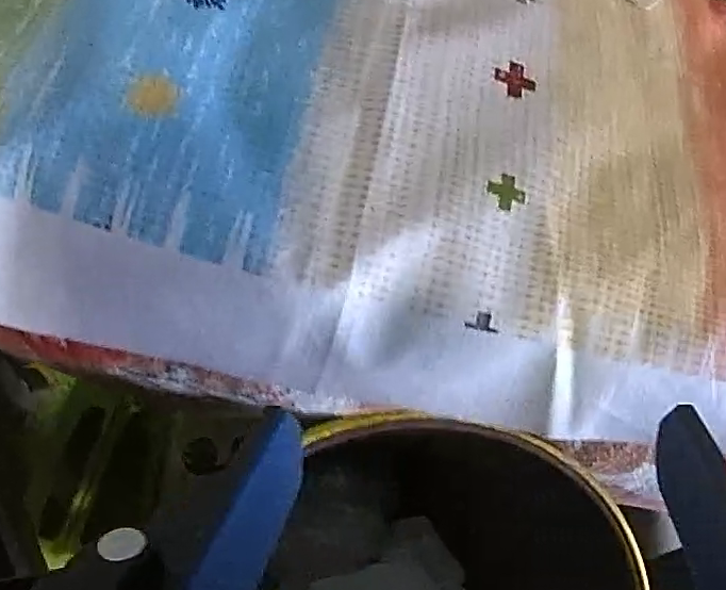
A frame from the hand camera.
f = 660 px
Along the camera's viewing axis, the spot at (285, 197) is 24.0 centimeters out.
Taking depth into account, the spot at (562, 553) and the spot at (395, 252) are 21.5 centimeters apart.
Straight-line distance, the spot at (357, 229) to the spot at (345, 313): 3.2 centimeters.
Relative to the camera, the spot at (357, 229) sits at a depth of 24.4 centimeters.
